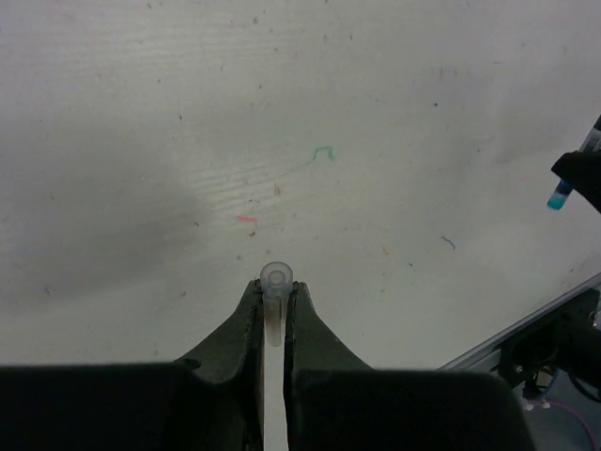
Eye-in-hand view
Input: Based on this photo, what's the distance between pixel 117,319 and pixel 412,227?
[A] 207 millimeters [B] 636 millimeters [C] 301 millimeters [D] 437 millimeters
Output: A
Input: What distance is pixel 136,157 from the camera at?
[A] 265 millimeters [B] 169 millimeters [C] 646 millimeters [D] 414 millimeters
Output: B
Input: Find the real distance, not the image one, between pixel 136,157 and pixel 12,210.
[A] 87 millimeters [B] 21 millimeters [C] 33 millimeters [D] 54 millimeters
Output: D
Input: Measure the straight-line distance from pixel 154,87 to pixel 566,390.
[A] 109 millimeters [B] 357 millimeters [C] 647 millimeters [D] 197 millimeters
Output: C
